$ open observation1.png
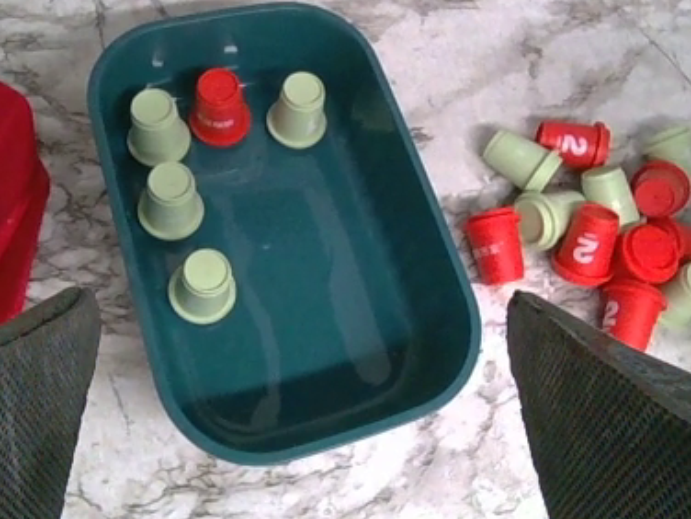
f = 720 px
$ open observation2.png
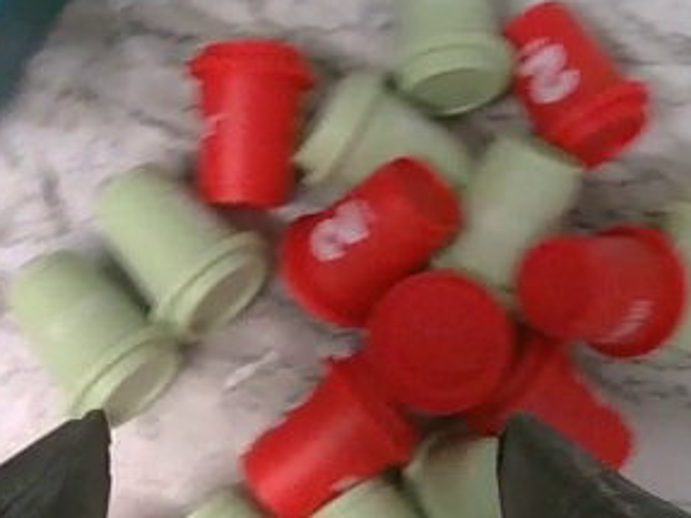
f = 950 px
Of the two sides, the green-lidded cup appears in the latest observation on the left.
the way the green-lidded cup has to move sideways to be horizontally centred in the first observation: left.
